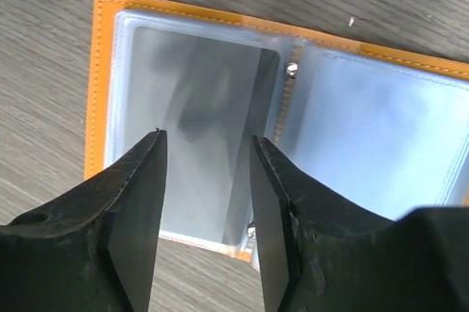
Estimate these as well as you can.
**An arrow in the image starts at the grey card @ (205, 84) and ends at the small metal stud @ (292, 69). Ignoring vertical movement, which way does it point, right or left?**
right

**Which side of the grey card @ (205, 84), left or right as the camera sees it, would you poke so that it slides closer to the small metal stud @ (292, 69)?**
left

